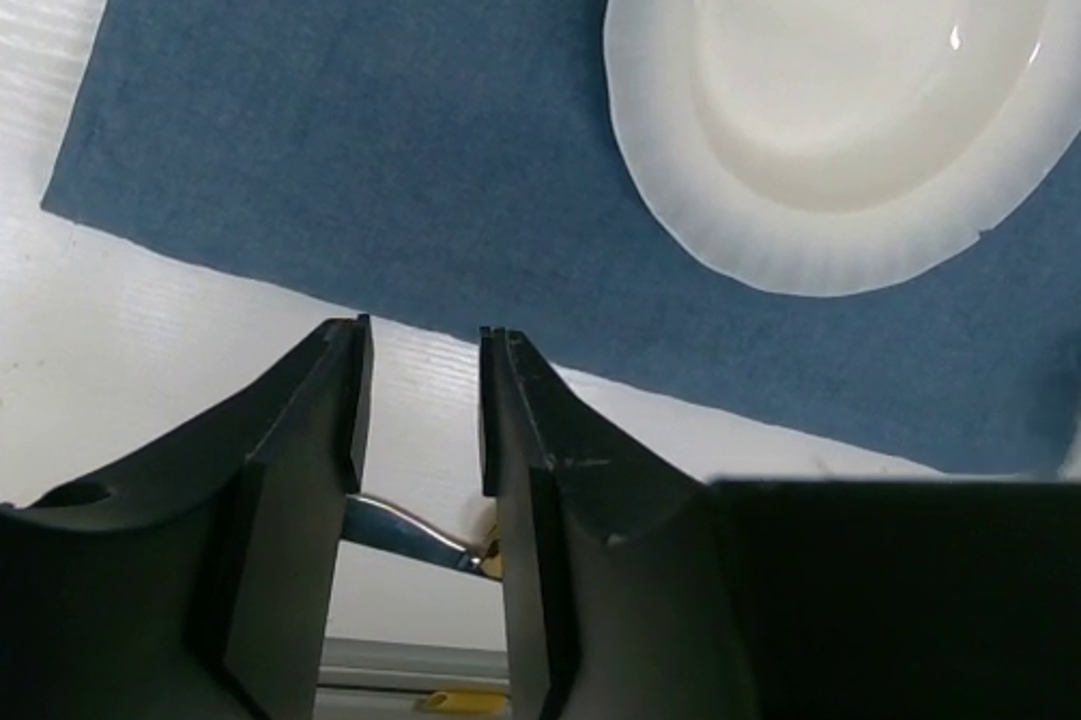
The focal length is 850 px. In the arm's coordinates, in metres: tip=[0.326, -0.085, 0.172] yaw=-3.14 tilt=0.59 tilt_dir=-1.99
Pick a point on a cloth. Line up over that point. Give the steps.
Cloth: at (340, 102)
Going straight down, the gripper lands at: (319, 148)
Offset right in the image ≈ 0.008 m
Offset up in the image ≈ 0.016 m
Image right, in the arm's axes = (cos(yaw), sin(yaw)) = (cos(-3.14), sin(-3.14)) = (-1.000, -0.002)
Image up, in the arm's axes = (-sin(yaw), cos(yaw)) = (0.002, -1.000)
Move = offset right × image right + offset up × image up = 0.008 × (-1.000, -0.002) + 0.016 × (0.002, -1.000) = (-0.008, -0.016) m
New position = tip + move = (0.326, -0.085) + (-0.008, -0.016) = (0.318, -0.101) m
Length of the move = √((-0.008)² + (-0.016)²) = 0.018 m
Lined up before the move (within 0.02 m)? 0.018 < 0.02, so yes
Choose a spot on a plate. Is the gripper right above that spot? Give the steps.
Plate: at (871, 9)
Going straight down, the gripper lands at: (319, 148)
Offset right in the image ≈ 0.206 m
Offset up in the image ≈ 0.046 m
Image right, in the arm's axes = (cos(yaw), sin(yaw)) = (cos(-3.14), sin(-3.14)) = (-1.000, -0.002)
Image up, in the arm's axes = (-sin(yaw), cos(yaw)) = (0.002, -1.000)
Move = offset right × image right + offset up × image up = 0.206 × (-1.000, -0.002) + 0.046 × (0.002, -1.000) = (-0.206, -0.046) m
New position = tip + move = (0.326, -0.085) + (-0.206, -0.046) = (0.120, -0.131) m
Length of the move = √((-0.206)² + (-0.046)²) = 0.211 m
Lined up (within 0.02 m)? 0.211 ≥ 0.02, so no
